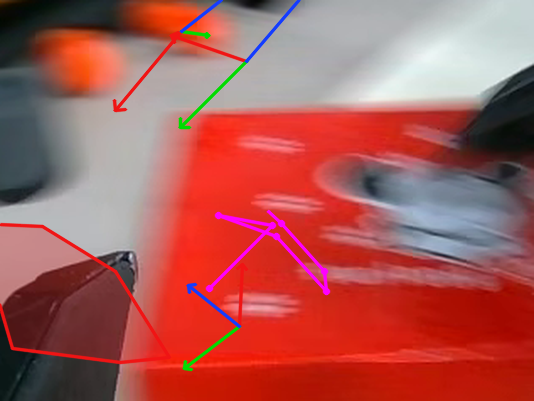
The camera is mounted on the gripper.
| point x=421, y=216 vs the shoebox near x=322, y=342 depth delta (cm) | 4.3 |
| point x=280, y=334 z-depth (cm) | 18.0 |
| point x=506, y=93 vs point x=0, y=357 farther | point x=506, y=93 |
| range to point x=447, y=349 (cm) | 17.2 |
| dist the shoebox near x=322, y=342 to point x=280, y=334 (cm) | 1.2 |
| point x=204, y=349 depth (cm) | 17.7 |
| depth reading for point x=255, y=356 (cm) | 17.4 |
